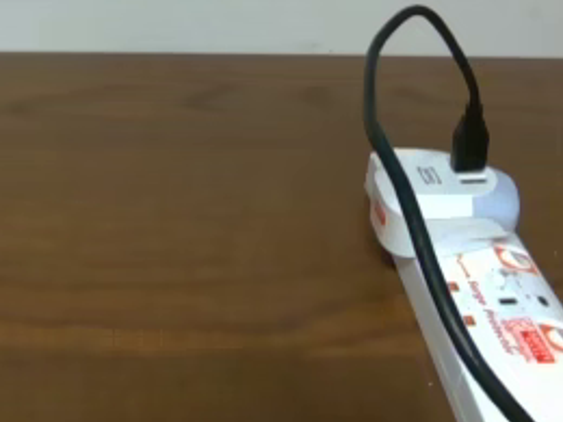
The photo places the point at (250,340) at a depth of 33.2 centimeters.
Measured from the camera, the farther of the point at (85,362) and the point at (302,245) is the point at (302,245).
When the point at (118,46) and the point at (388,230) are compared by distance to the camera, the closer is the point at (388,230).
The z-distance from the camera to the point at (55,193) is 42.3 centimeters.
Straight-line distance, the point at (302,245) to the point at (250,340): 7.7 centimeters.
